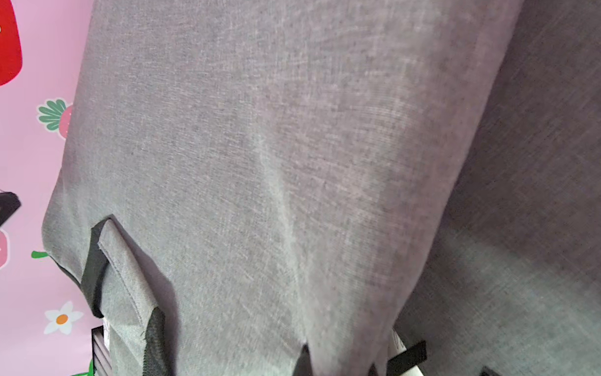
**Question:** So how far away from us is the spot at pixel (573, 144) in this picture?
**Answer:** approximately 9.8 cm

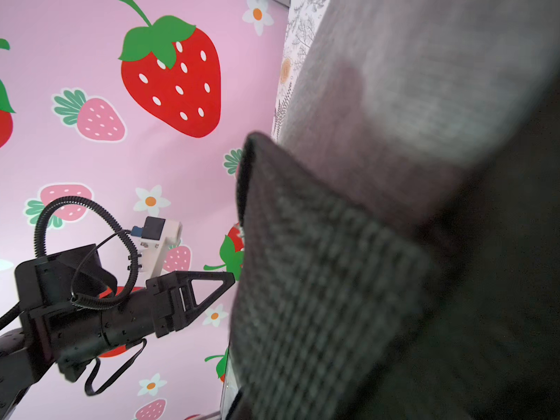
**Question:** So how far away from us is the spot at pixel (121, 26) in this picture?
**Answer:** approximately 39.1 cm

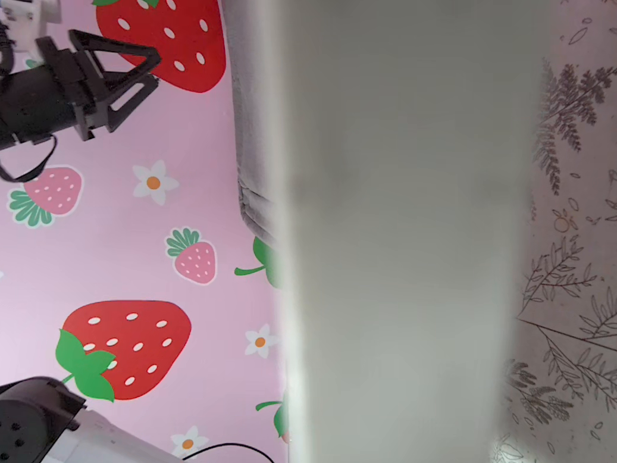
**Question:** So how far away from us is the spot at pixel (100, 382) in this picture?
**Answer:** approximately 70.1 cm

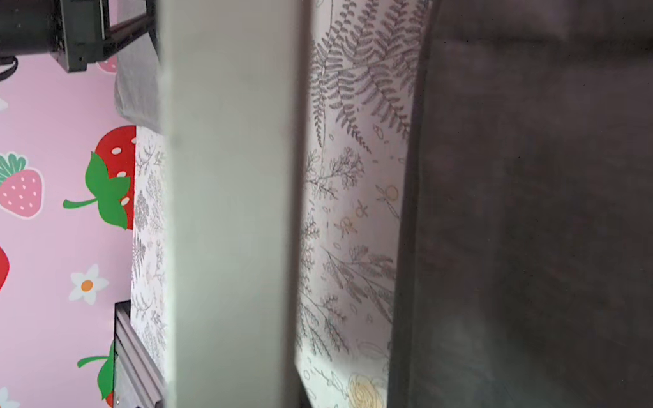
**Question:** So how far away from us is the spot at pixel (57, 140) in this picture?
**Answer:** approximately 57.8 cm

